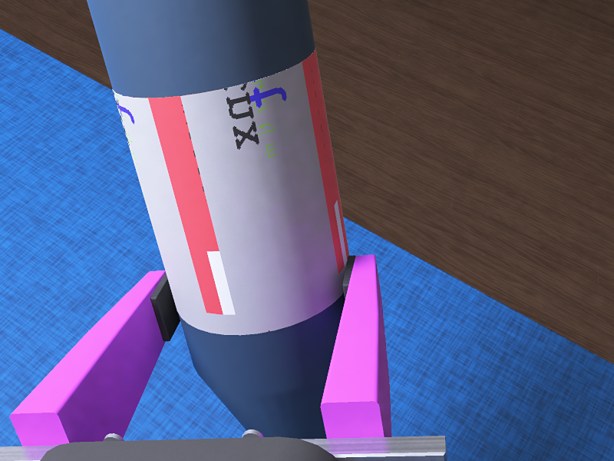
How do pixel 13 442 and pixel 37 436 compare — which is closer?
pixel 37 436

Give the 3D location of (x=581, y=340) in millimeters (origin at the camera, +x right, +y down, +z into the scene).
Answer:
(501, 201, 1349)

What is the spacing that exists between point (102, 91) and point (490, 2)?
158.2 centimetres

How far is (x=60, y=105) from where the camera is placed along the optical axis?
57.3 centimetres

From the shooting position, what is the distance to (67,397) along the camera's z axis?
0.608 ft

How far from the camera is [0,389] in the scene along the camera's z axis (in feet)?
1.419

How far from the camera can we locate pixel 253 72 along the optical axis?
0.626ft

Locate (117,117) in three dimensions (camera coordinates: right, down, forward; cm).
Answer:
(-14.5, -8.6, 56.6)

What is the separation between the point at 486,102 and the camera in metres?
1.718

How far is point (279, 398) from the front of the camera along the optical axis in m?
0.235

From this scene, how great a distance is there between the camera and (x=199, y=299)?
0.730 feet

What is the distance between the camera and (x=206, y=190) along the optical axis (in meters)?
0.202

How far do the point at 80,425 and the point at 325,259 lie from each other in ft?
0.272

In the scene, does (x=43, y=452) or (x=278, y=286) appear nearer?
(x=43, y=452)

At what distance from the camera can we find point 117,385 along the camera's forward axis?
211 mm

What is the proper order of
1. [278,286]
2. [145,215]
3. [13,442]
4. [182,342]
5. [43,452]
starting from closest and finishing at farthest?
[43,452], [278,286], [13,442], [182,342], [145,215]

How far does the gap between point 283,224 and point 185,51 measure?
55 mm

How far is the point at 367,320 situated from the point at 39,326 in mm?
319

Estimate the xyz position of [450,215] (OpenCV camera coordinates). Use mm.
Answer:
(296, -31, 1519)

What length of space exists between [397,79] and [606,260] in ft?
2.096

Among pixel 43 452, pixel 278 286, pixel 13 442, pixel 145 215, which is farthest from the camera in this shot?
pixel 145 215

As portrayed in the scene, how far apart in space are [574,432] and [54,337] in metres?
0.312

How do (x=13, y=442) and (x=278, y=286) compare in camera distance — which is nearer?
(x=278, y=286)
